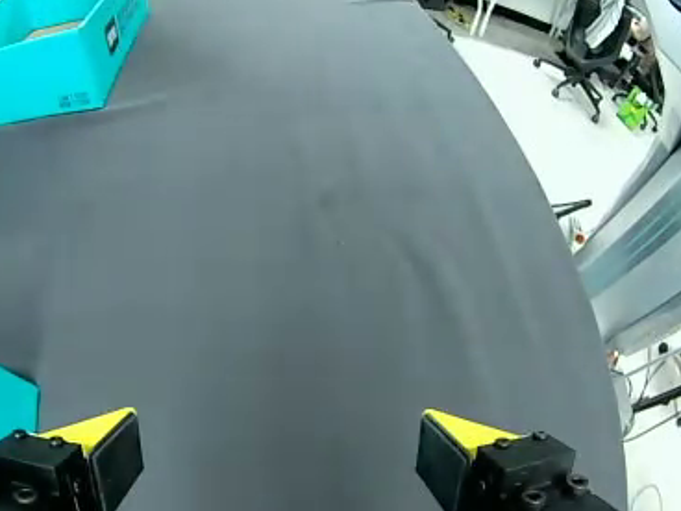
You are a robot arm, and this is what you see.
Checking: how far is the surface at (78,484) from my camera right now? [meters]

around 0.057 meters

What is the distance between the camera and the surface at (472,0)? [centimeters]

around 299.8 centimeters

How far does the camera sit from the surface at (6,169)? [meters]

around 0.379 meters

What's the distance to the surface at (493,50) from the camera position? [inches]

around 100.9 inches

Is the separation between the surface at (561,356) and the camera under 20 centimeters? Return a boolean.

false

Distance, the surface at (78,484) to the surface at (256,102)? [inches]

around 21.1 inches

